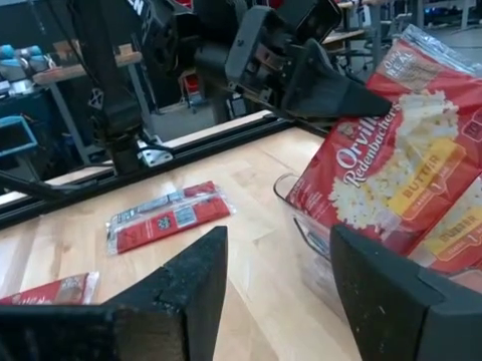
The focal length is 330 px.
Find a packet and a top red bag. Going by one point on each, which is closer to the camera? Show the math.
Packet: at (195, 206), depth ≈ 47.3 cm
Top red bag: at (398, 163), depth ≈ 22.6 cm
Comparison: 22.6 < 47.3
Closer to the camera: top red bag
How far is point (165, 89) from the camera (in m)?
4.406
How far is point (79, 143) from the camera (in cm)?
249.1
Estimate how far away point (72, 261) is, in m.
0.429
